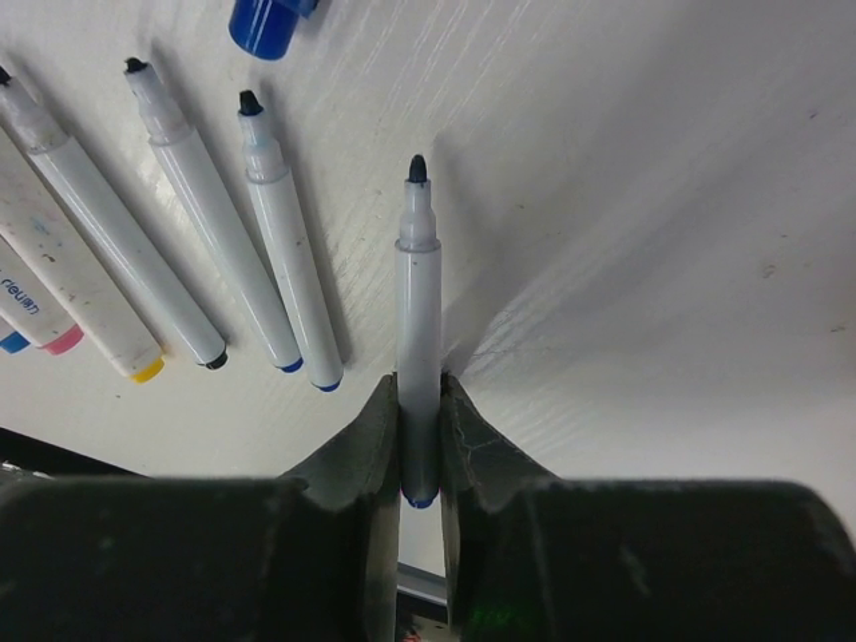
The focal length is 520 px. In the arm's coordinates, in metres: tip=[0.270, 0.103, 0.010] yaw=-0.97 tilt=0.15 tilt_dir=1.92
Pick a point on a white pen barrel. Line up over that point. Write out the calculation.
White pen barrel: at (274, 199)
Spot straight below the gripper: (421, 381)
Error right in the picture ≈ -0.028 m
Error up in the picture ≈ 0.063 m
Picture right, in the arm's axes = (cos(yaw), sin(yaw)) = (cos(-0.97), sin(-0.97)) = (0.565, -0.825)
Picture up, in the arm's axes = (-sin(yaw), cos(yaw)) = (0.825, 0.565)
Move = error right · picture right + error up · picture up = -0.028 · (0.565, -0.825) + 0.063 · (0.825, 0.565) = (0.036, 0.059) m
New position = tip + move = (0.270, 0.103) + (0.036, 0.059) = (0.306, 0.162) m
Length of the move = √(0.036² + 0.059²) = 0.069 m
Lined up to begin with (within 0.02 m)? 0.069 ≥ 0.02, so no
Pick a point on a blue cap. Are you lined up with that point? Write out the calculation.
Blue cap: at (262, 26)
Spot straight below the gripper: (421, 381)
Error right in the picture ≈ -0.022 m
Error up in the picture ≈ 0.095 m
Picture right, in the arm's axes = (cos(yaw), sin(yaw)) = (cos(-0.97), sin(-0.97)) = (0.565, -0.825)
Picture up, in the arm's axes = (-sin(yaw), cos(yaw)) = (0.825, 0.565)
Move = error right · picture right + error up · picture up = -0.022 · (0.565, -0.825) + 0.095 · (0.825, 0.565) = (0.066, 0.072) m
New position = tip + move = (0.270, 0.103) + (0.066, 0.072) = (0.336, 0.175) m
Length of the move = √(0.066² + 0.072²) = 0.098 m
Lined up (within 0.02 m)? 0.098 ≥ 0.02, so no
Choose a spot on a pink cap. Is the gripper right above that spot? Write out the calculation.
Pink cap: at (70, 340)
Spot straight below the gripper: (421, 381)
Error right in the picture ≈ -0.106 m
Error up in the picture ≈ 0.002 m
Picture right, in the arm's axes = (cos(yaw), sin(yaw)) = (cos(-0.97), sin(-0.97)) = (0.565, -0.825)
Picture up, in the arm's axes = (-sin(yaw), cos(yaw)) = (0.825, 0.565)
Move = error right · picture right + error up · picture up = -0.106 · (0.565, -0.825) + 0.002 · (0.825, 0.565) = (-0.058, 0.089) m
New position = tip + move = (0.270, 0.103) + (-0.058, 0.089) = (0.212, 0.192) m
Length of the move = √((-0.058)² + 0.089²) = 0.106 m
Lined up (within 0.02 m)? 0.106 ≥ 0.02, so no
